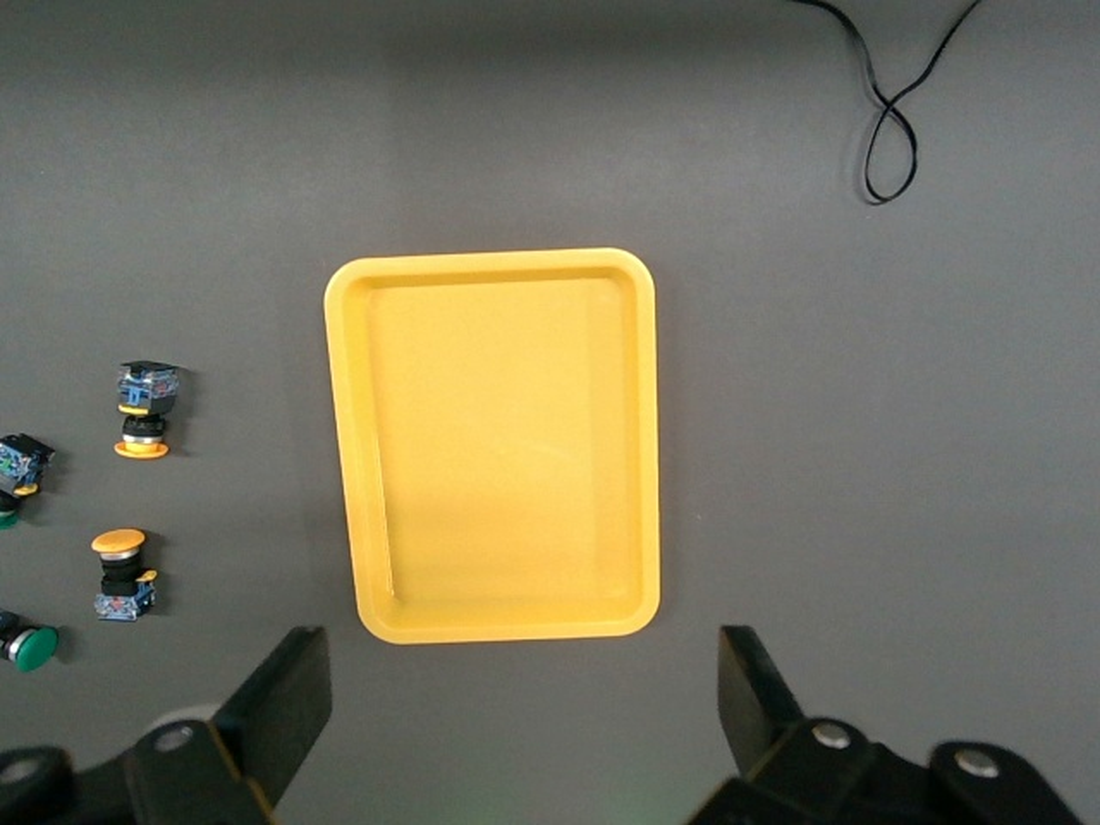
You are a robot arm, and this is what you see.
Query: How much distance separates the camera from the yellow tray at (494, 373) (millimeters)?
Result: 571
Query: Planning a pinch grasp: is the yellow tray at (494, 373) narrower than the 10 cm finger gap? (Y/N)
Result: N
